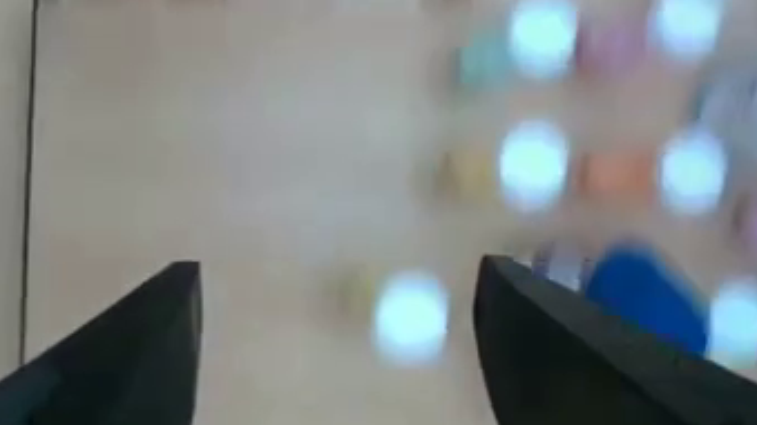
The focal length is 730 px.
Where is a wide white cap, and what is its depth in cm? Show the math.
Pixel: (534, 155)
Opposite edges: (499, 166), (568, 166)
Span in the image = 568 - 499 = 69 px
Physical span ≈ 2.6 cm
Depth = focal length × physical span / span in the image = 730 × 2.6 / 69 = 27.5 cm
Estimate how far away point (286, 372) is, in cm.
31.2
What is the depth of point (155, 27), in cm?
31.2
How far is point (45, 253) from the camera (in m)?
0.303
